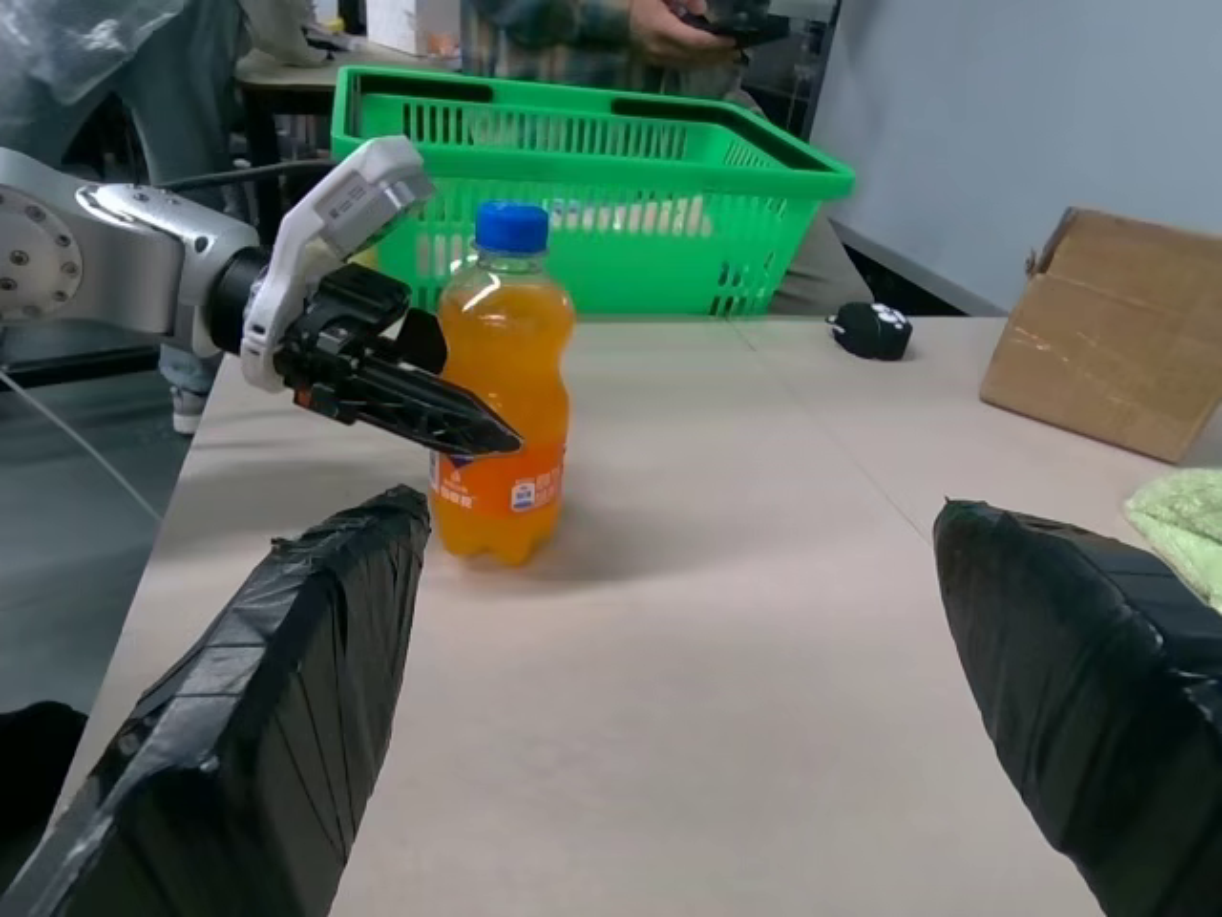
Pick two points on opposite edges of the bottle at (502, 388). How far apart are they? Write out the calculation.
Physical size: about 14.9 cm
Endpoints: (493, 554), (513, 203)
Size in the image = sqrt((513 - 493)^2 + (554 - 203)^2) = 352 px
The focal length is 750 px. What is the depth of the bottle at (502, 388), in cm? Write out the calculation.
Distance from the camera = focal length * physical size / size in the image = 750 * 14.9 / 352 = 31.7 cm
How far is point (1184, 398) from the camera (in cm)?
47.7
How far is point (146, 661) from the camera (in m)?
0.279
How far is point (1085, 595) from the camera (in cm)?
7.1
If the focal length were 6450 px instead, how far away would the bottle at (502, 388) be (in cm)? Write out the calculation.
Distance from the camera = focal length * physical size / size in the image = 6450 * 14.9 / 352 = 273.0 cm
